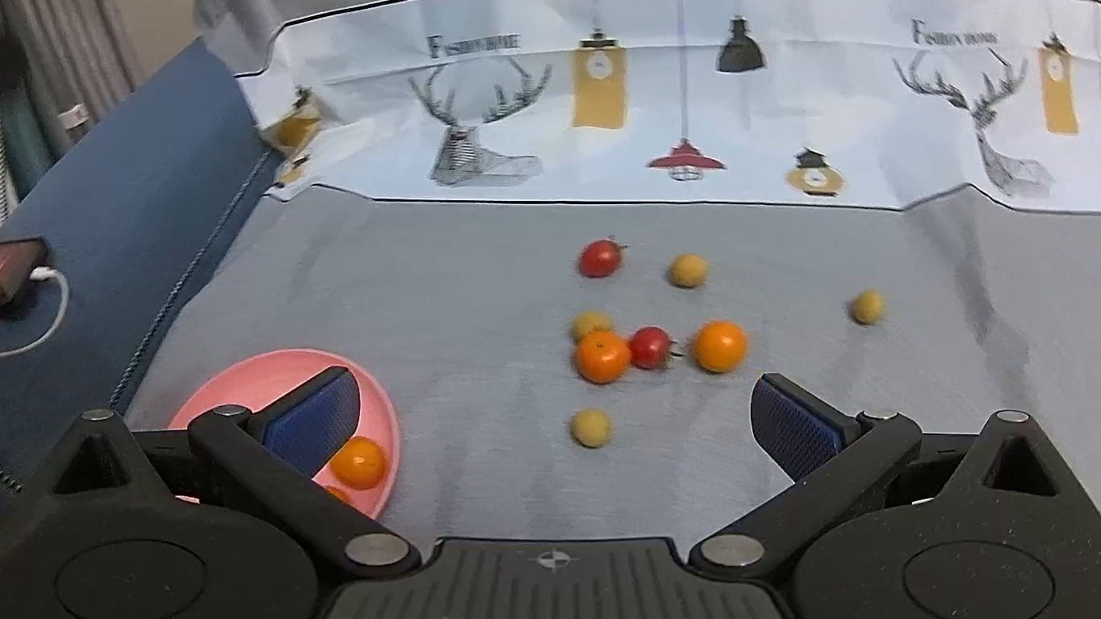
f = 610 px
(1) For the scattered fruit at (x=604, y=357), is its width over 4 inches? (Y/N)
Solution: N.
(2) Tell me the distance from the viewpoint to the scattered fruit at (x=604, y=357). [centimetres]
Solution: 42.3 centimetres.
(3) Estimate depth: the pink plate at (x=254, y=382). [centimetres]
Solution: 43.4 centimetres.
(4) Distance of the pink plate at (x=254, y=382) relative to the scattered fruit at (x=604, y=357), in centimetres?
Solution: 27.9 centimetres.
